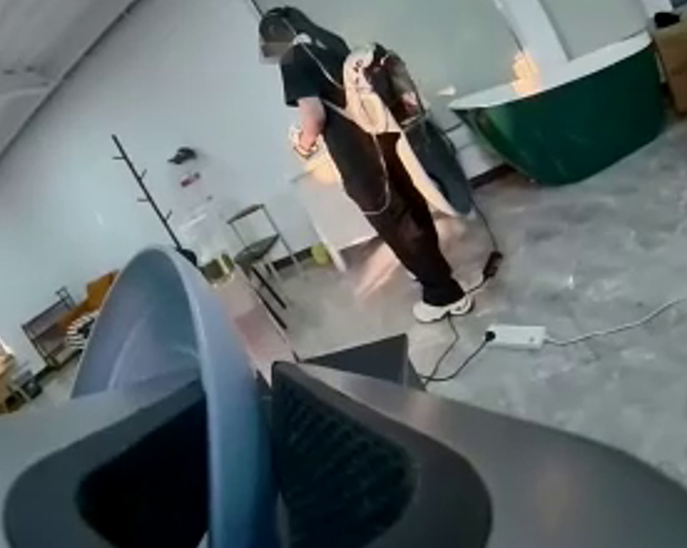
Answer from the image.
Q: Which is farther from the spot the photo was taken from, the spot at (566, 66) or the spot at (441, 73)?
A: the spot at (441, 73)
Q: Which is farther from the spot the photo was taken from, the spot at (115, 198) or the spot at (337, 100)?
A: the spot at (115, 198)
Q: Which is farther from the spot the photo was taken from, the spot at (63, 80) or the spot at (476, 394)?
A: the spot at (63, 80)
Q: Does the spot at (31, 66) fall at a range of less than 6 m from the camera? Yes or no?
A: yes
